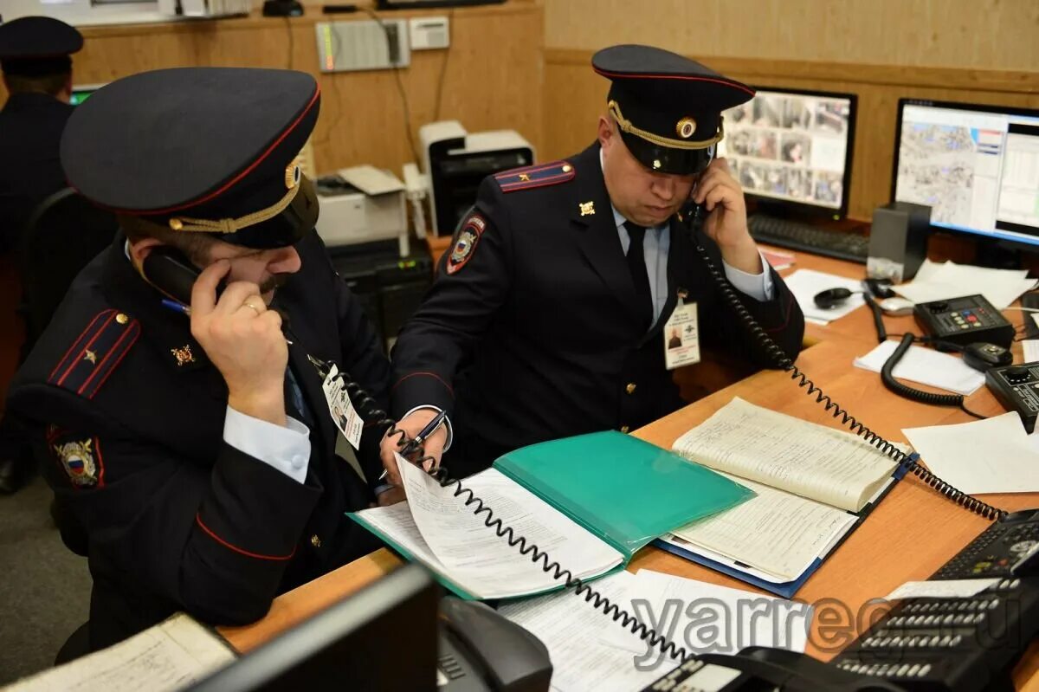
- farther target (the green plastic folder, the handwritten page @ (x=140, y=661)): green plastic folder
- distance camera to the surface at (x=623, y=334) (centimeters): 215
- distance from camera to the surface at (x=543, y=375) (centimeters): 217
- depth of the surface at (x=603, y=297) (centimeters): 212
- distance from camera to the surface at (x=849, y=405) (centimeters): 198
- the green plastic folder @ (x=622, y=487) → the handwritten page @ (x=140, y=661) length (centimeters): 64
